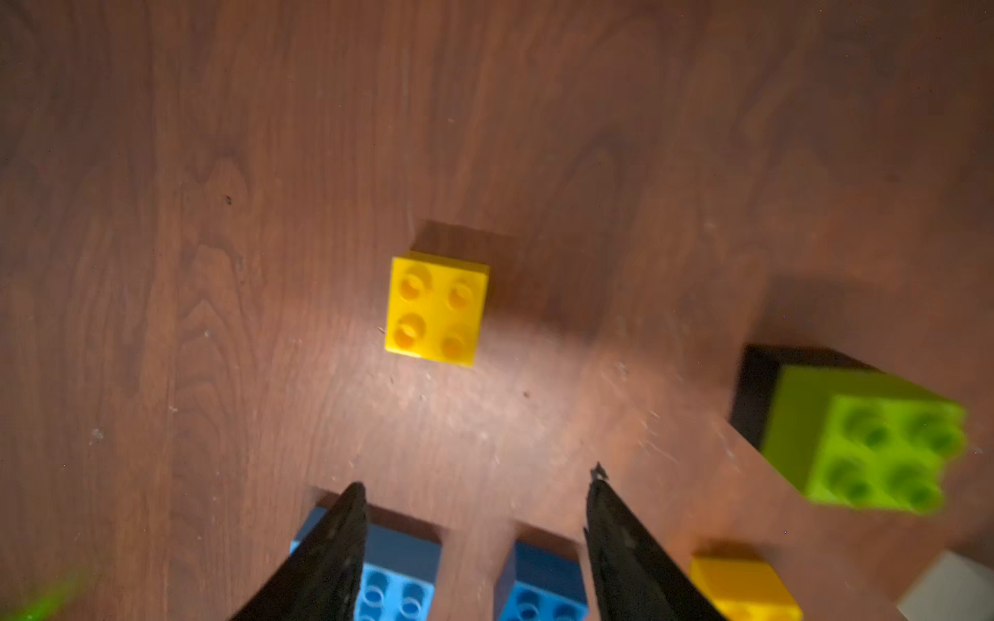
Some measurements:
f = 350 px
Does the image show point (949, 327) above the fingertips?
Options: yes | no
yes
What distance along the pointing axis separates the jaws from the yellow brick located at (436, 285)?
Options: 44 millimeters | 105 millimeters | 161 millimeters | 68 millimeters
44 millimeters
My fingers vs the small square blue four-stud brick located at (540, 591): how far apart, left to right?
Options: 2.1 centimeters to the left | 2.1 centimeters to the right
2.1 centimeters to the right
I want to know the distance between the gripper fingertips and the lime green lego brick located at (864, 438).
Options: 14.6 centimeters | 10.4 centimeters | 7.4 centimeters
10.4 centimeters
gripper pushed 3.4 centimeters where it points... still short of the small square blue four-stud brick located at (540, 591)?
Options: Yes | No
No
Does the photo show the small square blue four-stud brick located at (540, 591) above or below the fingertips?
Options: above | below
below
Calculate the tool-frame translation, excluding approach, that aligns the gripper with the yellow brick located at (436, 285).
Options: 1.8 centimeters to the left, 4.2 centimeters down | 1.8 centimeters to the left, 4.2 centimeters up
1.8 centimeters to the left, 4.2 centimeters up
